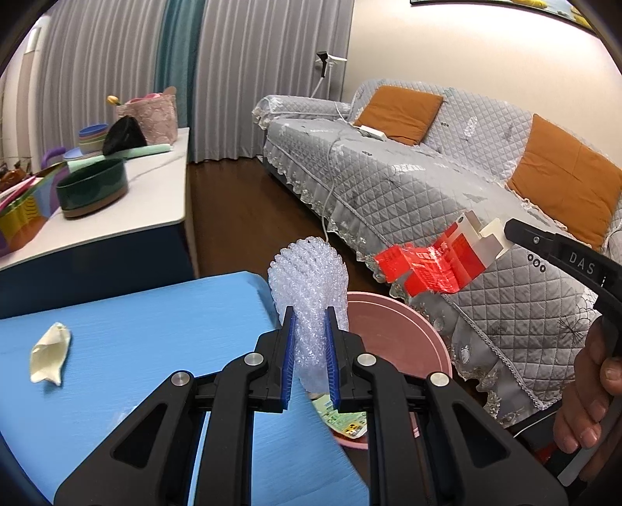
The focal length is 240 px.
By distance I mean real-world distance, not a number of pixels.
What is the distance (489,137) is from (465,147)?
148 mm

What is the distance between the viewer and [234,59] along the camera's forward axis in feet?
4.570

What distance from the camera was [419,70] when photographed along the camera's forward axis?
110.4 centimetres

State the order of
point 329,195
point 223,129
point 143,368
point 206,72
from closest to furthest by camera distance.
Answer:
point 143,368
point 329,195
point 206,72
point 223,129

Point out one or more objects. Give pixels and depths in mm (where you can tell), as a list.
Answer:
- round pink plastic basin (408, 331): 360 mm
- low blue table (136, 331): 223 mm
- crumpled cream paper scrap (49, 354)

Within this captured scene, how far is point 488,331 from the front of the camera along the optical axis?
40.3 centimetres

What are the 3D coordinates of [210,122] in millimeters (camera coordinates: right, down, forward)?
(-839, -1099, 1655)

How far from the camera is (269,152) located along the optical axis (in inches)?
56.29

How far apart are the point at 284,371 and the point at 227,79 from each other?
2142 mm

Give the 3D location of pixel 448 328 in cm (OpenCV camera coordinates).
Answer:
(34.6, 18.9, 51.2)

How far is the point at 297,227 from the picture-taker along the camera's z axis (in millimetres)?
1093

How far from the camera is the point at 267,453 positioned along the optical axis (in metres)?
0.152

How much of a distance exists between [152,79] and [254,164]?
119.7cm

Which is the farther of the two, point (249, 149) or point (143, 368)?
point (249, 149)

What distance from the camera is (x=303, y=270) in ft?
0.427

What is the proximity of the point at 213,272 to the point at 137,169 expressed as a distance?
1.481 ft

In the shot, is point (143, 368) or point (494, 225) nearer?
point (494, 225)

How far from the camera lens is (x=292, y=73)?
168.7 centimetres
